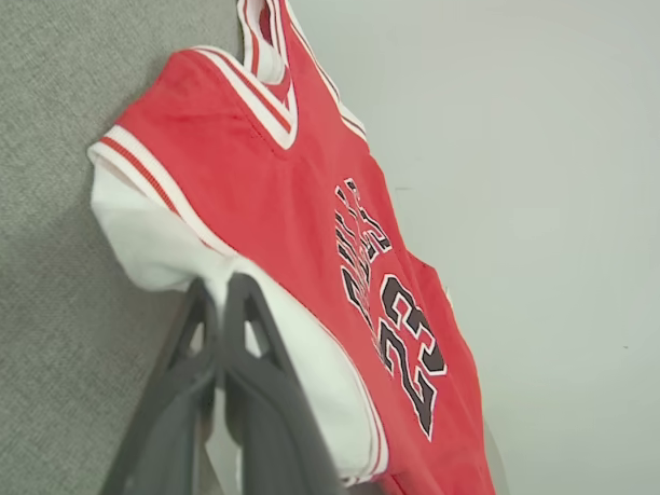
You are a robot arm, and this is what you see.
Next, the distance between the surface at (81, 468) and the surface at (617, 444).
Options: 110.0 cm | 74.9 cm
110.0 cm
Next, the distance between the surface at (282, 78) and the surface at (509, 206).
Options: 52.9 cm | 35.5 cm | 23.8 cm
52.9 cm
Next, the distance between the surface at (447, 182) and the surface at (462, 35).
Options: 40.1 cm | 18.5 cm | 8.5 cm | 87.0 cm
18.5 cm
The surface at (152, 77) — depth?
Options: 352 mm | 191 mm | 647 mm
191 mm
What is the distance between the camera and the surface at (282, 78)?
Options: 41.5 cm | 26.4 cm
26.4 cm
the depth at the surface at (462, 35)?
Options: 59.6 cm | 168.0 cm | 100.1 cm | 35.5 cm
59.6 cm
